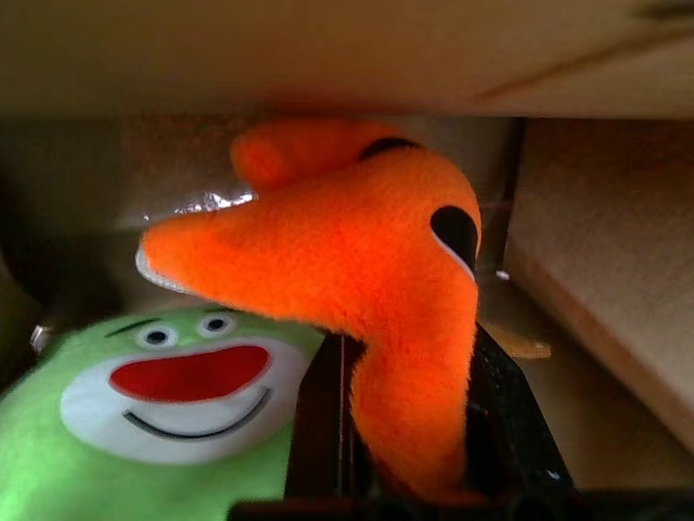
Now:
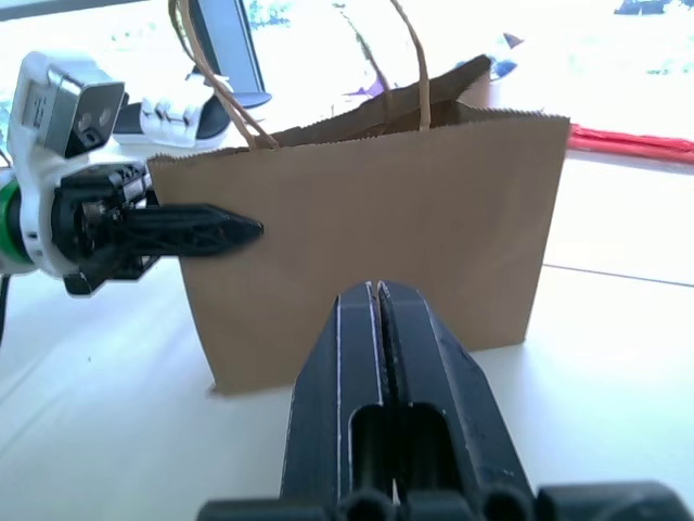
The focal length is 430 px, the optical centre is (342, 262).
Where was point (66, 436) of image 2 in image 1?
out of view
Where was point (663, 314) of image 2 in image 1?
out of view
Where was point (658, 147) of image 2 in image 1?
out of view
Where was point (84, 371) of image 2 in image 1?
out of view
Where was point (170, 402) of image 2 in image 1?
out of view
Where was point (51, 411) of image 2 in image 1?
out of view
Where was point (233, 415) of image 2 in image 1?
out of view
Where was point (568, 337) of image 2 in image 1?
out of view
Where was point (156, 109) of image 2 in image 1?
out of view
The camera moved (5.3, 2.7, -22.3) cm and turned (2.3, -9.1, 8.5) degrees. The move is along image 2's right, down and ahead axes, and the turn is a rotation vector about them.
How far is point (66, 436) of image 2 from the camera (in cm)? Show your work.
Same point in image 1: out of view, so can't triangulate
Depth by eye ≈ 28.0 cm
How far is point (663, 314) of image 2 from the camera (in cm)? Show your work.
Same point in image 1: out of view, so can't triangulate
Depth by eye ≈ 27.6 cm
